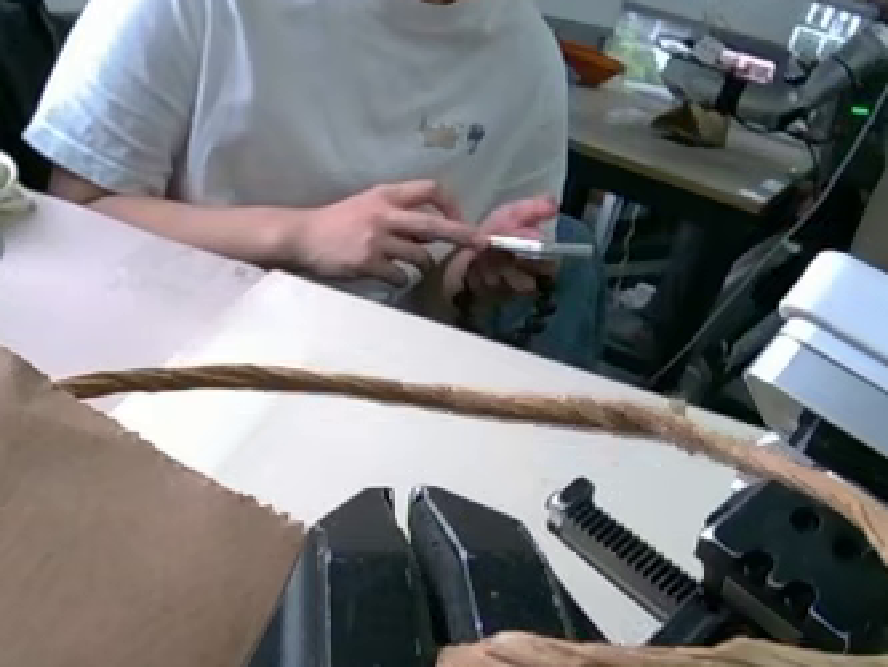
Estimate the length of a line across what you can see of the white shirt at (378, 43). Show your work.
Real size ≈ 43.0 cm
Edge pixels: (79, 26), (558, 54)
Size in pixels = √((558 - 79)² + (54 - 26)²) = 480 px
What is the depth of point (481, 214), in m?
0.975
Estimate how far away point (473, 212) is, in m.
0.970
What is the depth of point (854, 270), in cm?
18.0
